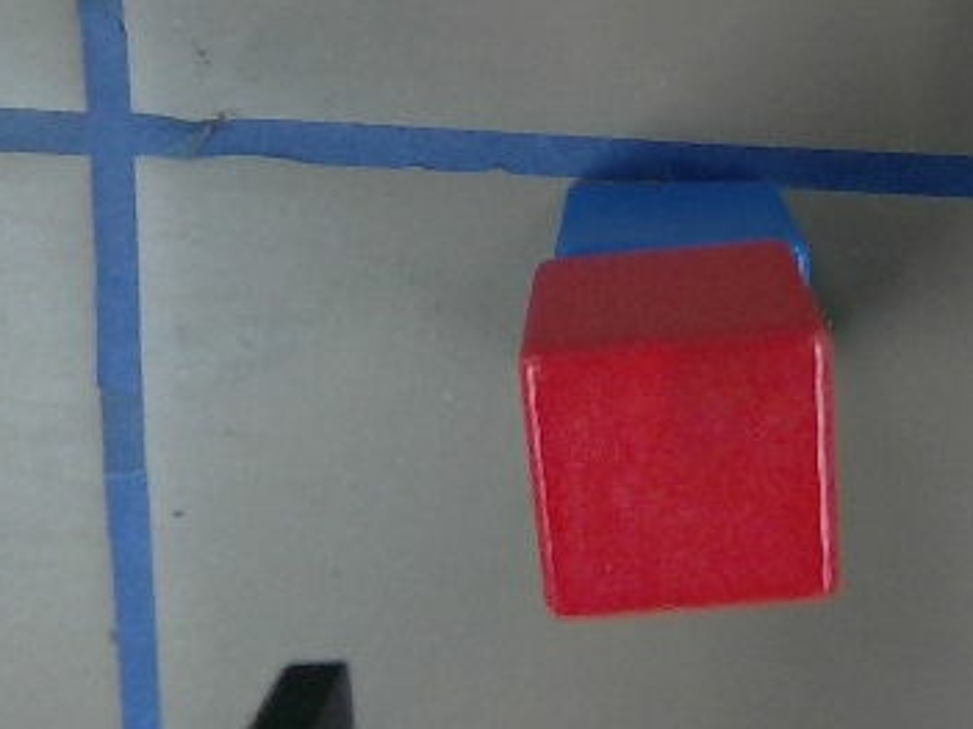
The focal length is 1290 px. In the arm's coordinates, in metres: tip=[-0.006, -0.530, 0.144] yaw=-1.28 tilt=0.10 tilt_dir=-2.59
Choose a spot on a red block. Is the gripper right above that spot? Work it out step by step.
Red block: at (675, 364)
Spot straight below the gripper: (713, 549)
Error right in the image: about -0.005 m
Error up in the image: about 0.031 m
Image right, in the arm's axes = (cos(yaw), sin(yaw)) = (cos(-1.28), sin(-1.28)) = (0.287, -0.958)
Image up, in the arm's axes = (-sin(yaw), cos(yaw)) = (0.958, 0.287)
Move = error right * image right + error up * image up = -0.005 * (0.287, -0.958) + 0.031 * (0.958, 0.287) = (0.028, 0.014) m
Target = tip + move = (-0.006, -0.530) + (0.028, 0.014) = (0.022, -0.516) m
Length of the move = sqrt(0.028^2 + 0.014^2) = 0.031 m
Lined up (within 0.02 m)? 0.031 >= 0.02, so no
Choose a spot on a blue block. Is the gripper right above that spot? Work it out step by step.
Blue block: at (614, 217)
Spot straight below the gripper: (713, 549)
Error right in the image: about -0.014 m
Error up in the image: about 0.037 m
Image right, in the arm's axes = (cos(yaw), sin(yaw)) = (cos(-1.28), sin(-1.28)) = (0.287, -0.958)
Image up, in the arm's axes = (-sin(yaw), cos(yaw)) = (0.958, 0.287)
Move = error right * image right + error up * image up = -0.014 * (0.287, -0.958) + 0.037 * (0.958, 0.287) = (0.031, 0.024) m
Target = tip + move = (-0.006, -0.530) + (0.031, 0.024) = (0.025, -0.506) m
Length of the move = sqrt(0.031^2 + 0.024^2) = 0.039 m
Lined up (within 0.02 m)? 0.039 >= 0.02, so no
